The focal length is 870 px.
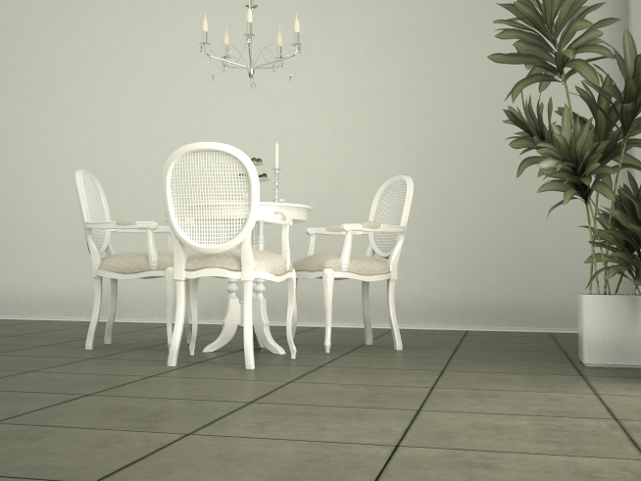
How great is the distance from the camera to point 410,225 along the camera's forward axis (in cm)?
712

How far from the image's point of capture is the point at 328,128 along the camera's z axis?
7.29 metres

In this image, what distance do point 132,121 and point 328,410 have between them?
5327 millimetres

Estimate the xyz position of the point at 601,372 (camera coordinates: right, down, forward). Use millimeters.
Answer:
(1302, 612, 4103)

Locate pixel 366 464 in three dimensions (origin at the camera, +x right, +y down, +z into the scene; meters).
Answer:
(0.11, 0.53, 2.09)

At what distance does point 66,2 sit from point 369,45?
2884 millimetres

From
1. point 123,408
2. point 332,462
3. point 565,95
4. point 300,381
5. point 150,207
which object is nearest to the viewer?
point 332,462

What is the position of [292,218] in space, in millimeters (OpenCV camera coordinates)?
(-155, -120, 4777)

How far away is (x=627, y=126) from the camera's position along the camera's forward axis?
13.9 feet

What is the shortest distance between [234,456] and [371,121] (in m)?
5.32

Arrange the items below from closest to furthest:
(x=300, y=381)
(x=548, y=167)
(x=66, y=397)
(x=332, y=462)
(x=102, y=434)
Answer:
(x=332, y=462) → (x=102, y=434) → (x=66, y=397) → (x=300, y=381) → (x=548, y=167)

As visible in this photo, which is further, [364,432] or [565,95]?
[565,95]

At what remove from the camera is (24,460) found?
207 centimetres

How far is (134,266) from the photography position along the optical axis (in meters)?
4.90

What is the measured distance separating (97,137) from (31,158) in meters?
0.68

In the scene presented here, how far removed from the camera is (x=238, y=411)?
112 inches

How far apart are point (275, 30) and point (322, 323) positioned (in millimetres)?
2547

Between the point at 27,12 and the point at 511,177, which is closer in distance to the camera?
the point at 511,177

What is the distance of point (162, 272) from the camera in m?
4.88

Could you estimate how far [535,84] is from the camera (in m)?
6.96

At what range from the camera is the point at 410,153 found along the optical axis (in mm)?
7145

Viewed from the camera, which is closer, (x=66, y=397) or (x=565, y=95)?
(x=66, y=397)

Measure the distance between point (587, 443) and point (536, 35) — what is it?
2.73 meters
